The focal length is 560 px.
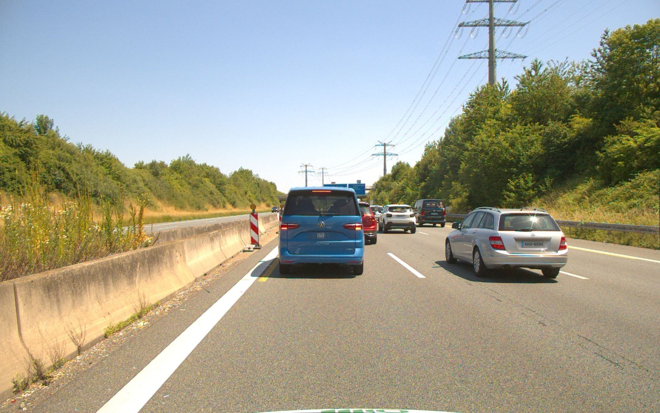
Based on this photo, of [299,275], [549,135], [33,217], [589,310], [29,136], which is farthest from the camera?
[29,136]

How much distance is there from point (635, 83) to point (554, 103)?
14.6 m

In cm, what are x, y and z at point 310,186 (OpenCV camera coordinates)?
(-55, -34, 1199)

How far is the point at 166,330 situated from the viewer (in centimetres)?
653

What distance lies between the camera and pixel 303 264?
12.3 m

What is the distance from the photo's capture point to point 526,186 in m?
45.0

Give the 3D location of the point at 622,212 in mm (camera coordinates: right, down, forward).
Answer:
(13022, 395, 25223)

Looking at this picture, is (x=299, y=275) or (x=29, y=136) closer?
(x=299, y=275)

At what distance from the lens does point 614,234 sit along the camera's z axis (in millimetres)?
24389

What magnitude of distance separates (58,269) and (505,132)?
168 feet

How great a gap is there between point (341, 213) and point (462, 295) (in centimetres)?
323

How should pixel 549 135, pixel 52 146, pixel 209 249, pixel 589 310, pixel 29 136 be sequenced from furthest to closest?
pixel 52 146 → pixel 29 136 → pixel 549 135 → pixel 209 249 → pixel 589 310

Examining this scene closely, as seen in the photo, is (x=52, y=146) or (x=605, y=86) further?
(x=52, y=146)

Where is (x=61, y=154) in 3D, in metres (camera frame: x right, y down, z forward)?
(-30.15, -5.07, 60.98)

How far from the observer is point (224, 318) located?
24.3ft

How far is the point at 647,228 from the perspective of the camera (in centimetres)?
2210

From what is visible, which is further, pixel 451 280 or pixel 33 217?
pixel 451 280

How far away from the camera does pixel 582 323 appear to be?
7.20 metres

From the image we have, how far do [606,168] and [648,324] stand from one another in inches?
1218

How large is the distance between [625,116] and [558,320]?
37481mm

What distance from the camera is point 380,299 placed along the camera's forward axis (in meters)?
9.06

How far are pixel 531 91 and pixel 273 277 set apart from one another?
4765 cm

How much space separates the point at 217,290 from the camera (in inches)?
390
